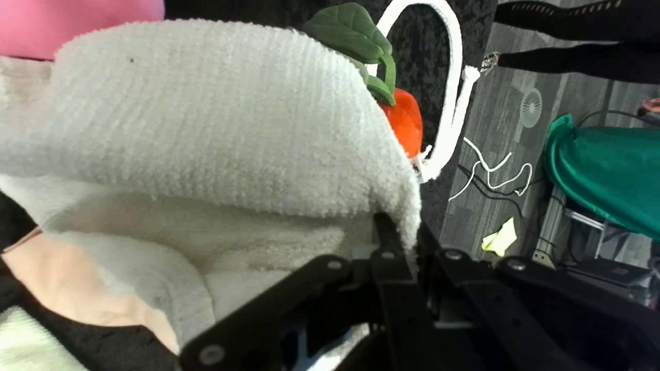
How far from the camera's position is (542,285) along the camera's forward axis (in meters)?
0.11

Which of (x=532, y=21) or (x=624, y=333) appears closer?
(x=624, y=333)

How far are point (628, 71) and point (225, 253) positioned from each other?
73.30 inches

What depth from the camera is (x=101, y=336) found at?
28.8cm

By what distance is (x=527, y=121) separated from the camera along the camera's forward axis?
2312 mm

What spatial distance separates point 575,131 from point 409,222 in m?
2.89

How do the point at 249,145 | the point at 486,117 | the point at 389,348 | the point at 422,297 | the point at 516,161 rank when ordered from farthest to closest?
the point at 516,161
the point at 486,117
the point at 249,145
the point at 422,297
the point at 389,348

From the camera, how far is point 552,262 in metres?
2.78

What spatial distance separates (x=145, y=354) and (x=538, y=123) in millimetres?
2599

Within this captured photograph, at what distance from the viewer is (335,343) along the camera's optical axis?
0.391 feet

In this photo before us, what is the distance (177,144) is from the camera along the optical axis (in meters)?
0.14

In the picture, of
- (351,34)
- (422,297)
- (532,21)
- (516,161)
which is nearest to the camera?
(422,297)

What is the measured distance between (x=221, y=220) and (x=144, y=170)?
36 millimetres

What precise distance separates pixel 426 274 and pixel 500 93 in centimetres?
221.9

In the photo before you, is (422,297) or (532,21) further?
(532,21)

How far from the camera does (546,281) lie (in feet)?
0.37

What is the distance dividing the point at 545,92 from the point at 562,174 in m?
0.54

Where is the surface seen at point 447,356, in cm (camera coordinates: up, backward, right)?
(-3.4, -7.7, 2.4)

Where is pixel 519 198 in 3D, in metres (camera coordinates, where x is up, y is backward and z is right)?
(-0.069, -2.429, 1.216)

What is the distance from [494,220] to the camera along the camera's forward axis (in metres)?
2.30

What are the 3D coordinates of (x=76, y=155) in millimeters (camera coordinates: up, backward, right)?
(11, -130, -87)

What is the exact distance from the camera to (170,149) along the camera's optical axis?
0.438ft

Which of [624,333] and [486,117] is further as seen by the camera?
[486,117]
